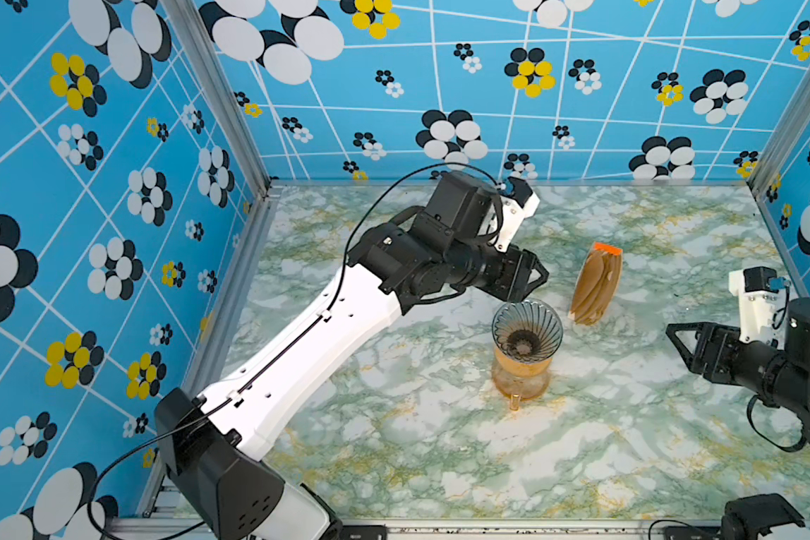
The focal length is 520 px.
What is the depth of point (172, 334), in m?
0.931
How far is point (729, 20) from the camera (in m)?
0.964
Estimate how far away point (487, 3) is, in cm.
94.4
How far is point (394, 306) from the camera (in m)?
0.495
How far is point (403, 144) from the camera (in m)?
1.192
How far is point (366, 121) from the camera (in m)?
1.147
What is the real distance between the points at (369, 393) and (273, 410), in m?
0.501
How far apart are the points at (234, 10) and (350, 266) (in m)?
0.702
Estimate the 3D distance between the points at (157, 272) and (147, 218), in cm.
9.5
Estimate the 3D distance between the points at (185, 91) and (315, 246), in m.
0.382
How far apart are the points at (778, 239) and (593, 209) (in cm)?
42.8
